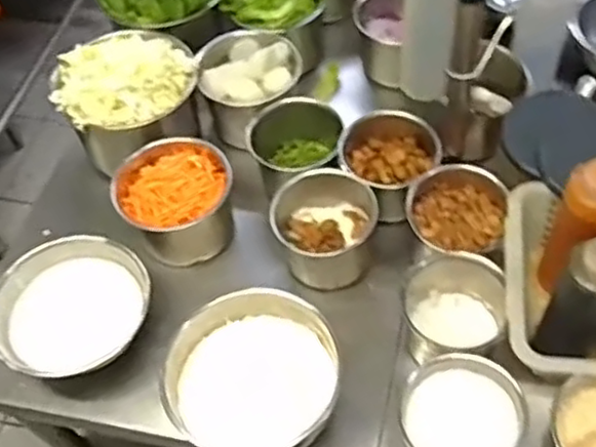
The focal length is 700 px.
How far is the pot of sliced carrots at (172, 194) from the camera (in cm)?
87.3
